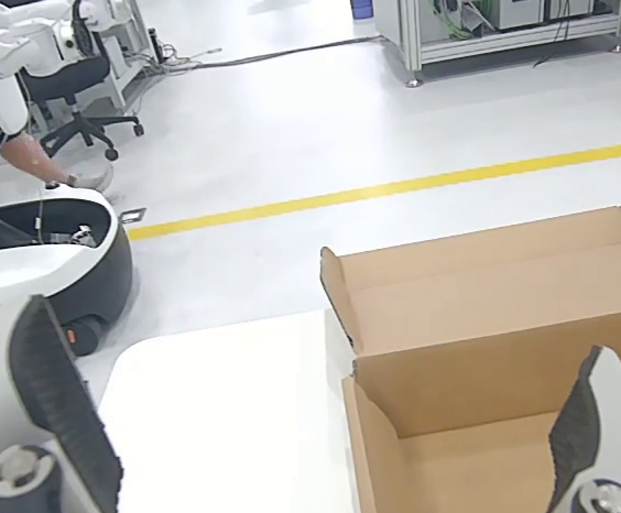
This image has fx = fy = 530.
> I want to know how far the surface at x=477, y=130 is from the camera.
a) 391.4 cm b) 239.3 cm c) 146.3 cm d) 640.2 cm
b)
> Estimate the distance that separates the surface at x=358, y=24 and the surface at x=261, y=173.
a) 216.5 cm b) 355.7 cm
a)
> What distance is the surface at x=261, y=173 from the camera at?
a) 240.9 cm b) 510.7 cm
a)
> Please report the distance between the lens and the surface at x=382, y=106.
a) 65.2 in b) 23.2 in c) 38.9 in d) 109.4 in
d)
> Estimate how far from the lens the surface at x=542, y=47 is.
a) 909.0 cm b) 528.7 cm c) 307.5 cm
c)
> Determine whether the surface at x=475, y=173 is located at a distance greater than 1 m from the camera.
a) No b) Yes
b)
